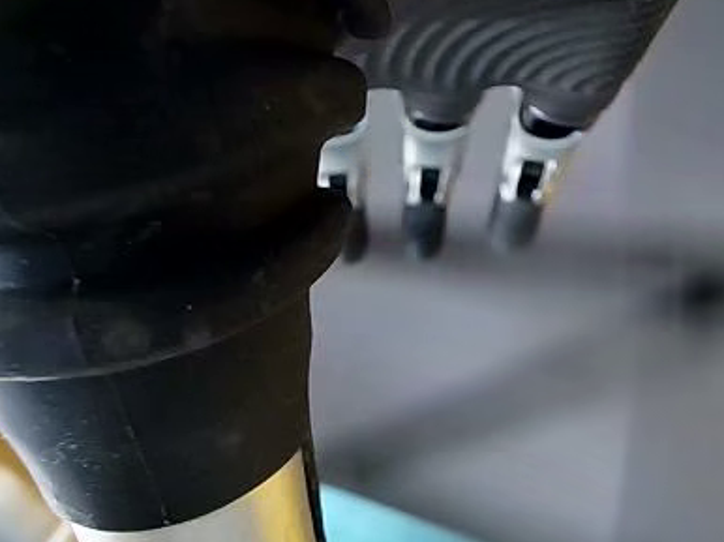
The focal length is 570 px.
Relative to the camera, is the point at (310, 516) nearer than the point at (241, 342)? Return JSON. Answer: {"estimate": false}
Now find how far the point at (241, 342) is from the point at (310, 516). (Unit: cm) Return JSON. Answer: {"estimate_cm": 3.8}
Could you estimate how far the point at (287, 286) is from the camera in cm? Return JSON. Answer: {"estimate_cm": 6.4}
Give me the range from the camera to the point at (75, 494). (Unit: cm) Return JSON. Answer: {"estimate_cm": 7.0}
What distance separates the point at (173, 203) from the camera in cm? Return JSON. Answer: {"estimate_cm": 5.5}
Let me know the depth of the point at (246, 374). (Unit: cm) Return JSON. Answer: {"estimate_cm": 6.8}
